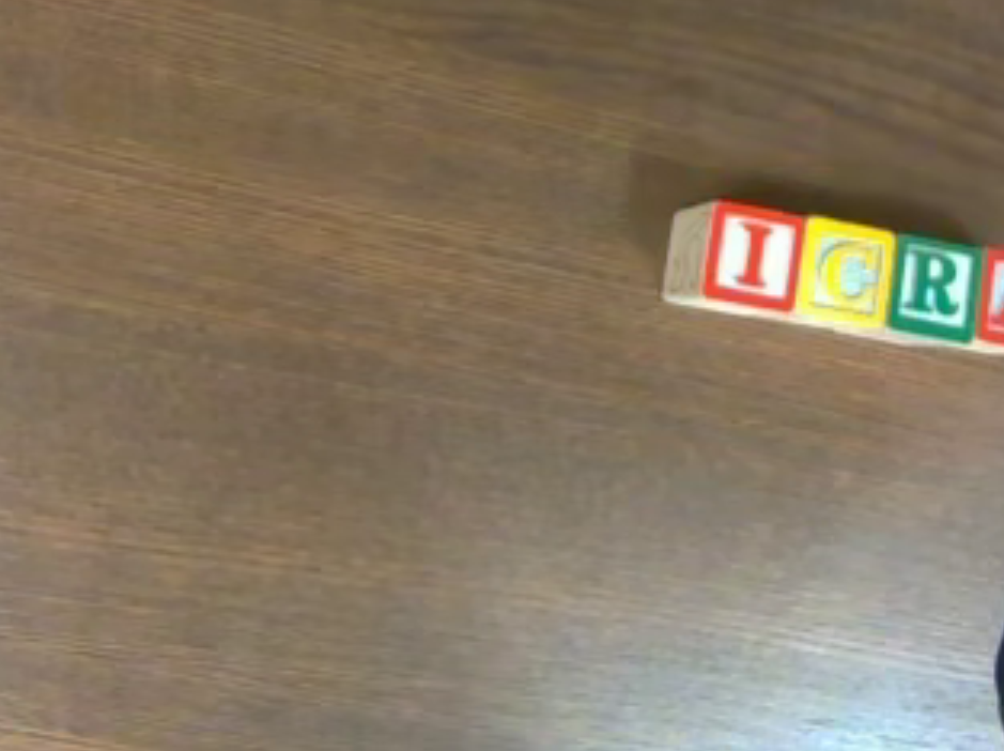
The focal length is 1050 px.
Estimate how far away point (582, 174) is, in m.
0.334
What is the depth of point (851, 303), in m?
0.316
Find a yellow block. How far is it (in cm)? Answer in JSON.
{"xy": [848, 251], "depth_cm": 31.6}
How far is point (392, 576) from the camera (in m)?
0.318
